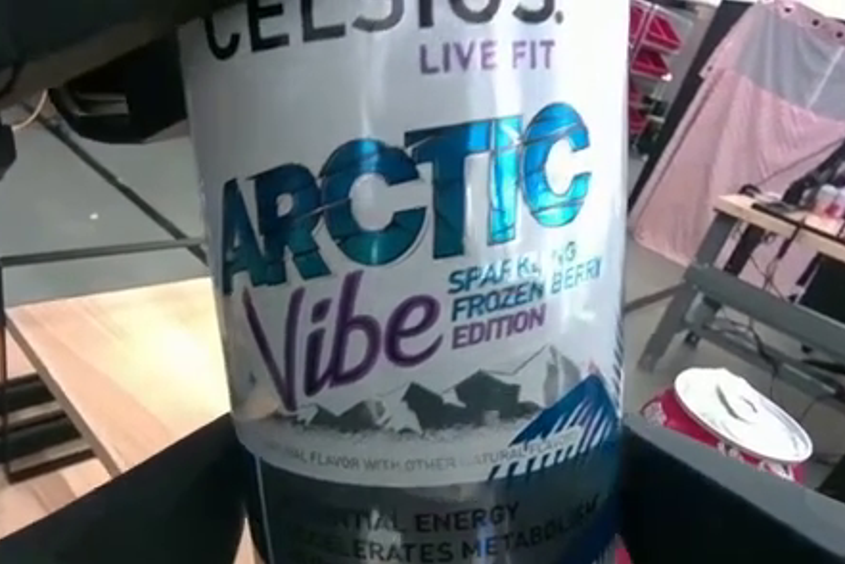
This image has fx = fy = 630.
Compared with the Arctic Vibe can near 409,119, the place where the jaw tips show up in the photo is lower.
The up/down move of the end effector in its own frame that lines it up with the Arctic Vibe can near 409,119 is 0.054 meters up.
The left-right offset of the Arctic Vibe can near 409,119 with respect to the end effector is 0.007 meters to the left.
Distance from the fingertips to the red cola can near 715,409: 0.176 meters.
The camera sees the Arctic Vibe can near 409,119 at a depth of 0.069 meters.
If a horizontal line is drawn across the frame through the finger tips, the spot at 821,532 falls below it.
